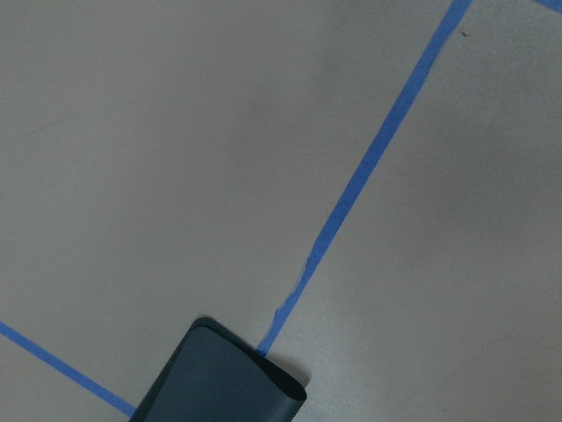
In camera coordinates, the surface at x=369, y=241 has a depth of 27.8 centimetres.
The depth of the surface at x=479, y=250 is 26.5 centimetres.
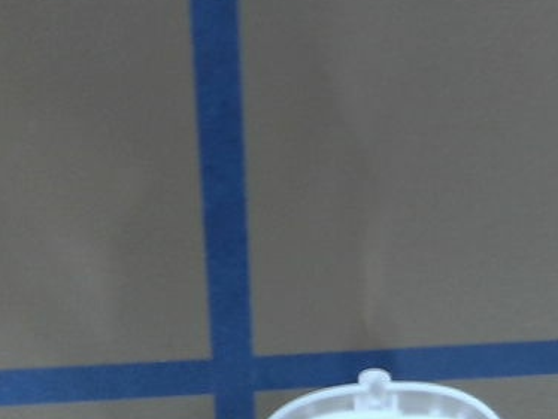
In camera coordinates, the surface at x=15, y=255 has a depth of 17.0 centimetres.
The depth of the surface at x=278, y=349 is 17.5 centimetres.
